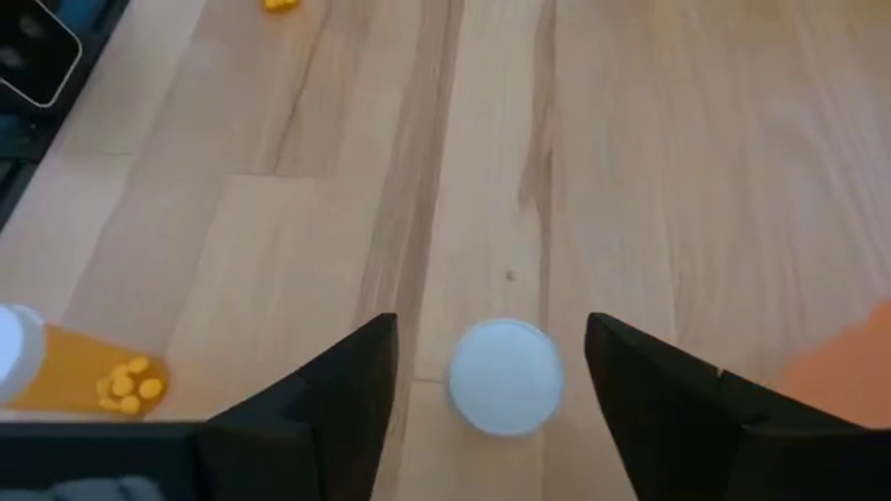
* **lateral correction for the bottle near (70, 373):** Left
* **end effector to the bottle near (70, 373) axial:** 10 mm
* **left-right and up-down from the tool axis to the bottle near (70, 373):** 117 mm to the left, 21 mm down
